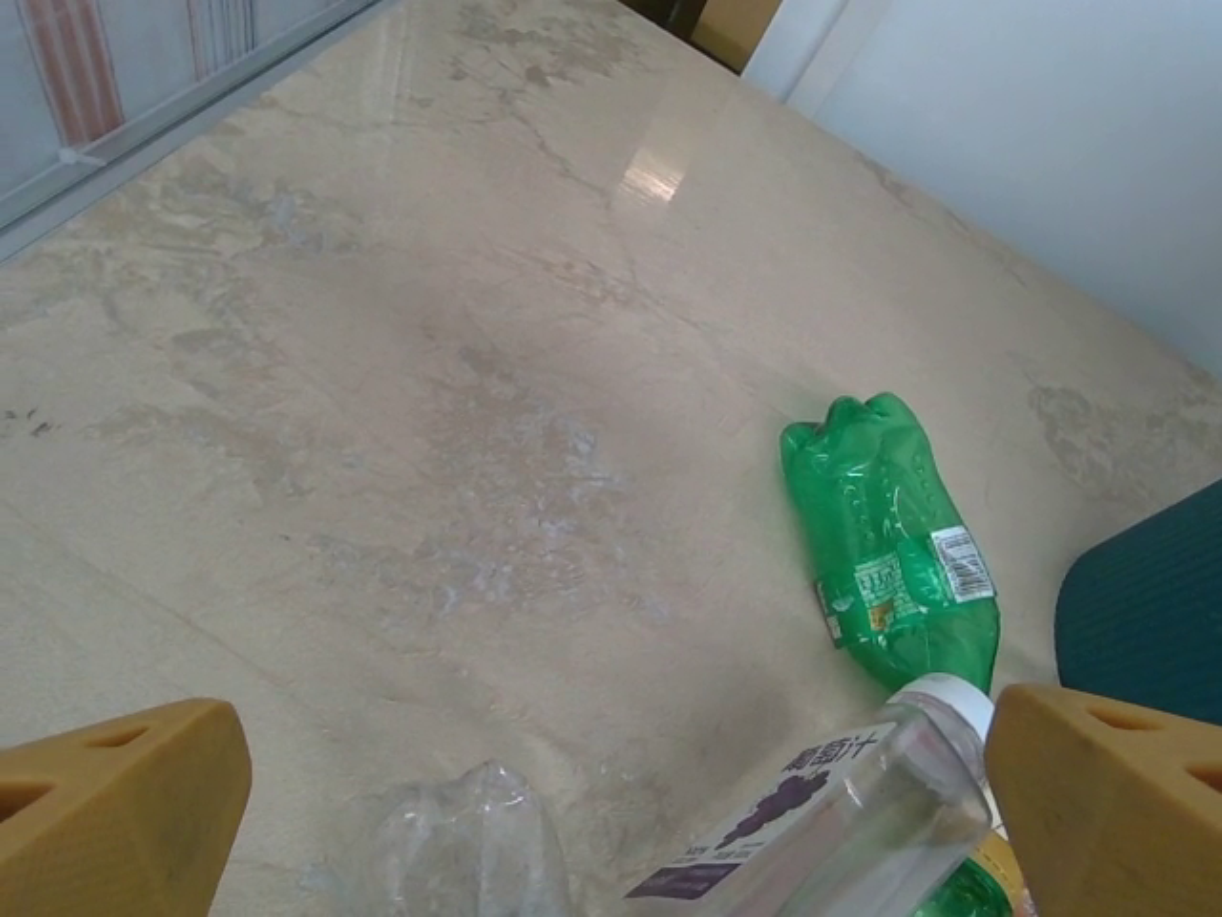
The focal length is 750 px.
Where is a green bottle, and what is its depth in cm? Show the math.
Location: (902, 574)
Opposite edges: (816, 575), (964, 529)
Apparent span = sqrt((964 - 816)^2 + (575 - 529)^2) = 155 px
True span: about 6.4 cm
Depth = focal length * true span / apparent span = 750 * 6.4 / 155 = 31.0 cm
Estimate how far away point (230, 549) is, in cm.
25.0
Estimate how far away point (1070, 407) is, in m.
0.468
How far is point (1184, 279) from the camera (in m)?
0.529
